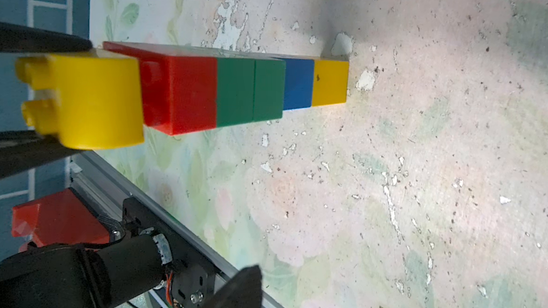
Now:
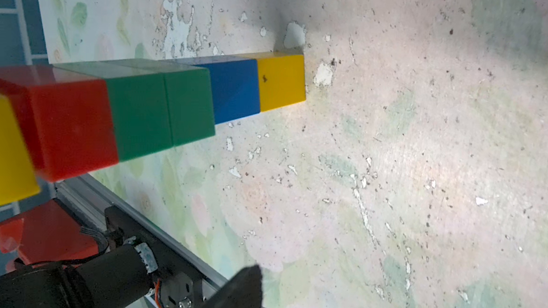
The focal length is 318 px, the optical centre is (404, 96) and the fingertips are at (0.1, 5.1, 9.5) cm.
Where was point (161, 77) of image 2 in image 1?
[253, 62]
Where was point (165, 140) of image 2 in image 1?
[248, 115]
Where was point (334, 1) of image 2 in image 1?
[383, 17]
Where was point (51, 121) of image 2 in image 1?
[178, 84]
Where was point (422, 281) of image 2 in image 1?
[442, 275]
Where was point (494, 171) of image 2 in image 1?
[518, 172]
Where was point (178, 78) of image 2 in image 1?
[264, 65]
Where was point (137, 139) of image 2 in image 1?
[230, 110]
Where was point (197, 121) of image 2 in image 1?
[272, 103]
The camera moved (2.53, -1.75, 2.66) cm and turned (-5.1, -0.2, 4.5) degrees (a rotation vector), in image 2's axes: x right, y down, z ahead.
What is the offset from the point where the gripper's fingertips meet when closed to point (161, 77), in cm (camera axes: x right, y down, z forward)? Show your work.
In image 1: (253, 62)
Lens distortion: small
With the camera's turn undone = (253, 62) rotated by (5.1, 0.2, -4.5) degrees = (249, 45)
Shift in x = 249 - 161 = 88 px
Pixels from centre = 249 - 404 = -155 px
Depth = (focal length * move right - pixels from centre * move ahead) / shift = (318 * 2.53 - (-155) * 2.66) / 88 = (804.54 - (-412.3)) / 88 = 1216.84 / 88 = 13.8 cm
Right of the camera = (x - centre x) * depth / focal length = (161 - 404) * 13.8 / 318 = -10.5 cm
Down from the camera = (y - centre y) * depth / focal length = (77 - 96) * 13.8 / 318 = -0.8 cm
Offset = (right, down, depth) - fingertips = (-10.5, -0.8, 13.8) - (0.1, 5.1, 9.5) = (-10.6, -5.9, 4.3) cm
Is that point where the fingertips would close? no
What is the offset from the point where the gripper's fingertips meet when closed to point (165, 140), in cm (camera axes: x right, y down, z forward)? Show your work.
In image 1: (248, 115)
Lens distortion: small
With the camera's turn undone = (248, 115) rotated by (5.1, 0.2, -4.5) degrees = (251, 99)
Shift in x = 251 - 165 = 86 px
Pixels from centre = 251 - 404 = -153 px
Depth = (focal length * move right - pixels from centre * move ahead) / shift = (318 * 2.53 - (-153) * 2.66) / 86 = (804.54 - (-406.98)) / 86 = 1211.52 / 86 = 14.1 cm
Right of the camera: about -10.6 cm
Down from the camera: about 1.8 cm
Offset = (right, down, depth) - fingertips = (-10.6, 1.8, 14.1) - (0.1, 5.1, 9.5) = (-10.7, -3.3, 4.6) cm
Is that point where the fingertips would close? no
